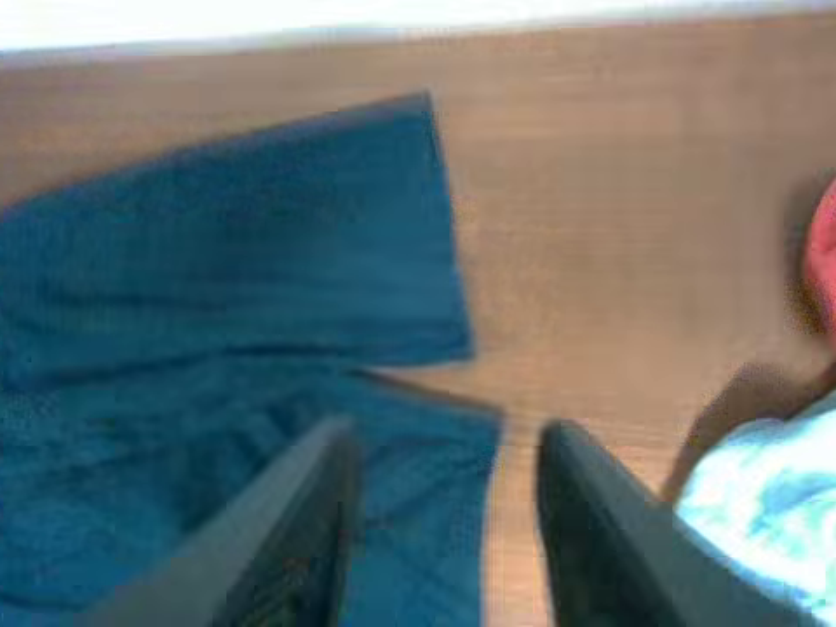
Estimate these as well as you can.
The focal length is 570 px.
Quick one: lateral offset from the jaws to the blue cloth near 829,504? In inches, please.

right by 8.5

So how far away from us is the blue cloth near 829,504 in this picture? In inches, please. Leave out the unit.

12.4

